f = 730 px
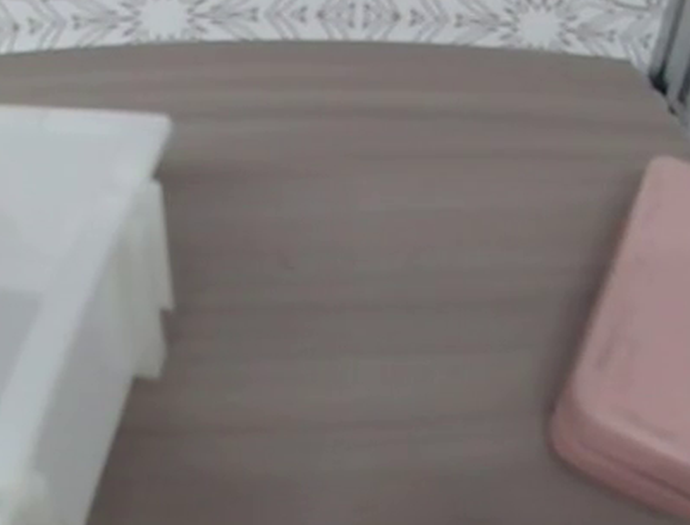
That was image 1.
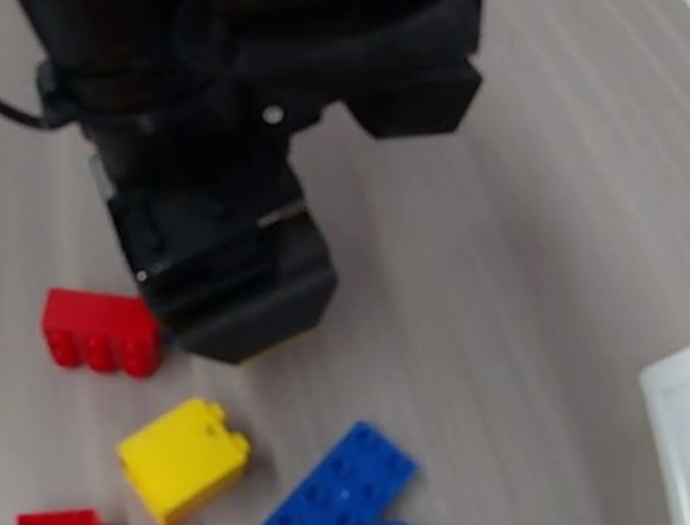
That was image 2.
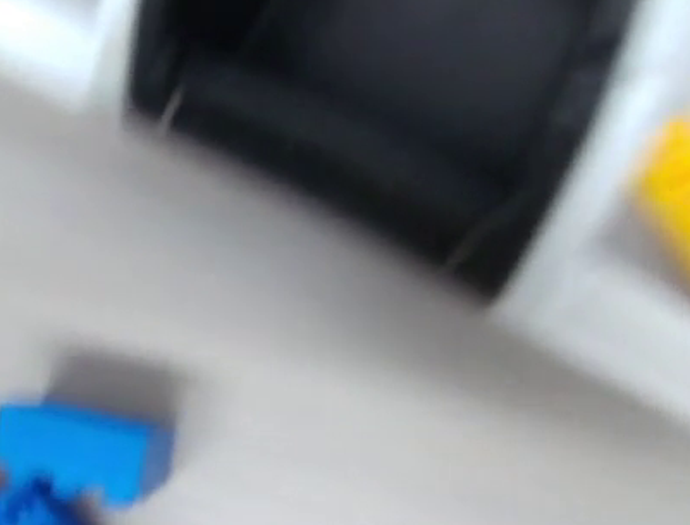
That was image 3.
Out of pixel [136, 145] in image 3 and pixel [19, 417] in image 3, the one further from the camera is pixel [136, 145] in image 3.
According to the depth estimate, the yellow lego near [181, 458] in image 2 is 25.5 cm from the camera.
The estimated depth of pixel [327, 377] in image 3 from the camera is 21.7 cm.
